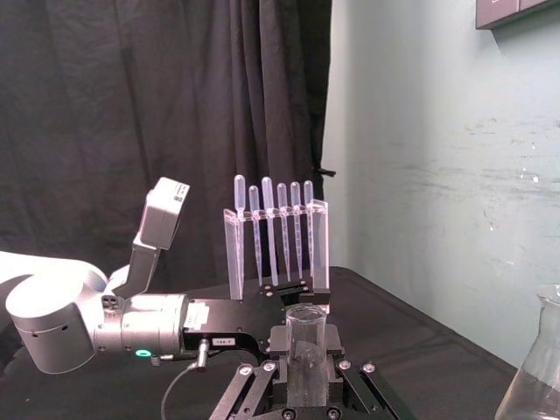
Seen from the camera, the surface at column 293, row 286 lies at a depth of 0.377m.
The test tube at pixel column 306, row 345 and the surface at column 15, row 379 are 0.502m apart.
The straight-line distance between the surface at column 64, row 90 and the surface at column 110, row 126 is 0.159m.
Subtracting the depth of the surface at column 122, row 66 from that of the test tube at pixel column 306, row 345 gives -0.874m.
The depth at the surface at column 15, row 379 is 0.452m.
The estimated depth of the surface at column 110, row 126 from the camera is 1.051m.
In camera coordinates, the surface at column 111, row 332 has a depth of 0.302m.
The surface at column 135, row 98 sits 1.043m from the camera.
